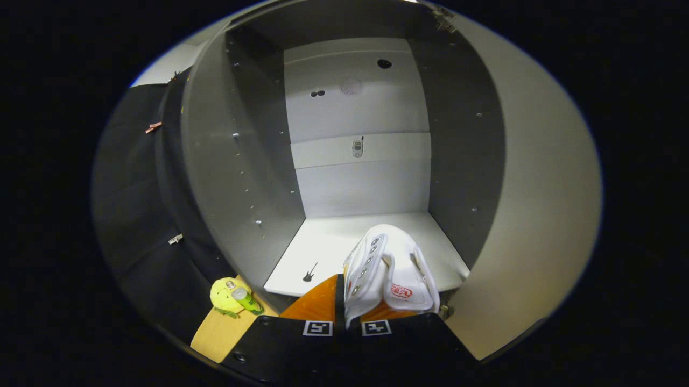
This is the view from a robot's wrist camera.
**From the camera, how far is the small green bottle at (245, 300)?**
36.6 centimetres.

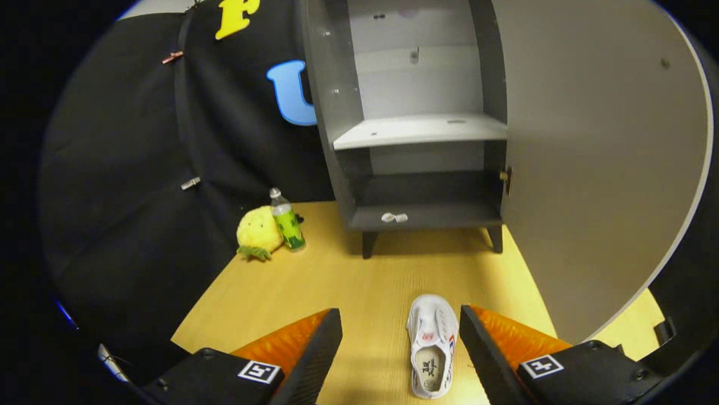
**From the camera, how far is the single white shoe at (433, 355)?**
28.5 centimetres.

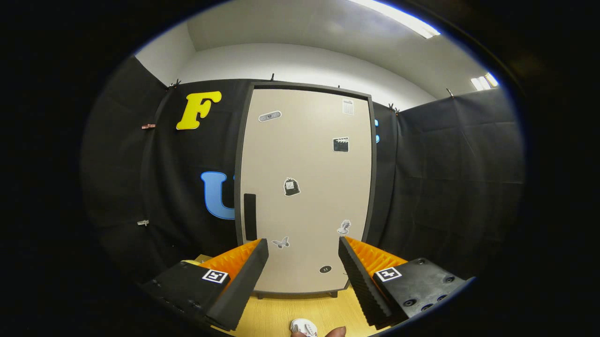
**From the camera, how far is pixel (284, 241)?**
36.3 centimetres.

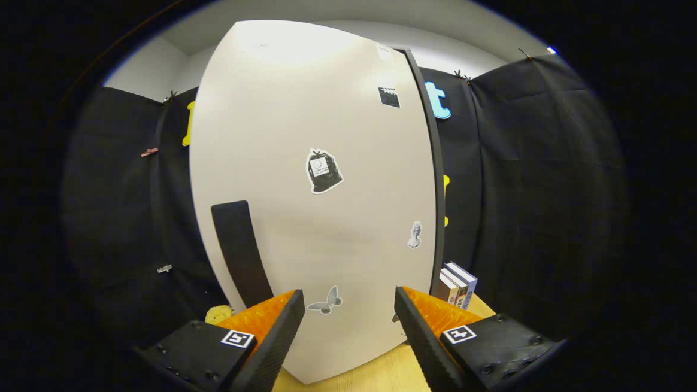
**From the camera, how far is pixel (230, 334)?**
5.6 centimetres.

